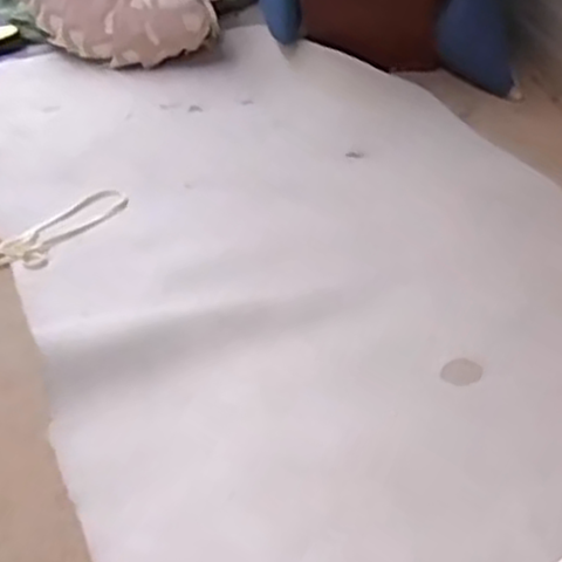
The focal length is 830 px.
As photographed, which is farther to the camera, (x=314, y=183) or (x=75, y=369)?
(x=314, y=183)

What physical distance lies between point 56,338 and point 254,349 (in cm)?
25.4

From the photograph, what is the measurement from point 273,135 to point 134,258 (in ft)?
1.29

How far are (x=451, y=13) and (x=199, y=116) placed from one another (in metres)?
0.52

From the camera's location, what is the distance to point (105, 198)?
137.3 centimetres

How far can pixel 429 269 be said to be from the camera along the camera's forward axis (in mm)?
1180

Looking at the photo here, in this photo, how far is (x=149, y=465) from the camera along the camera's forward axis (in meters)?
0.88

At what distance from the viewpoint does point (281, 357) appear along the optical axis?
3.359 feet

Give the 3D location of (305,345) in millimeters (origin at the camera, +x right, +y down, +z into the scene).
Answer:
(31, 83, 1048)

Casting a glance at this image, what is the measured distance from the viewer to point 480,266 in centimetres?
117.7

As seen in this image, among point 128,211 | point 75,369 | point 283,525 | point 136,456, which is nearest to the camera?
point 283,525

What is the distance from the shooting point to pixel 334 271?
1178mm

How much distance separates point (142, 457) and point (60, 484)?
0.09 metres

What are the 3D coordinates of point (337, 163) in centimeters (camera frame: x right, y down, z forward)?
(10.0, -19.6, 144.6)

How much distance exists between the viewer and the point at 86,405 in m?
0.97

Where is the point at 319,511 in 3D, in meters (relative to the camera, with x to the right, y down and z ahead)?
(0.038, 0.235, 0.826)

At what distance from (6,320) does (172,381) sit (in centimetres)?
28.0

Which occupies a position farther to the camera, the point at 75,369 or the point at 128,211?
the point at 128,211

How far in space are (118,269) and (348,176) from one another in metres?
0.42

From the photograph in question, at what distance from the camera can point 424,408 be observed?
3.139ft

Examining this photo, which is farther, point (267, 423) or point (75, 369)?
point (75, 369)

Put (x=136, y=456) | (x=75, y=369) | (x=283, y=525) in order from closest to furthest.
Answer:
1. (x=283, y=525)
2. (x=136, y=456)
3. (x=75, y=369)

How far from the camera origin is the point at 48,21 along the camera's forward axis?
1876mm
